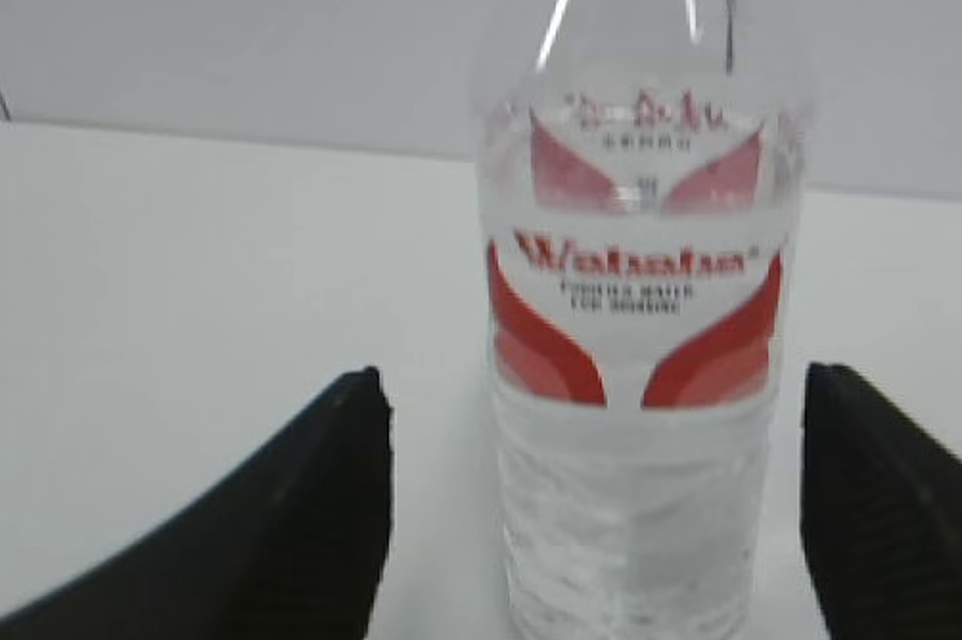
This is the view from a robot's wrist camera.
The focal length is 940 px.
Would the bottle located at <639, 386> remain out ahead of the end effector after it moves 80 millimeters forward?
a) No
b) Yes

a) No

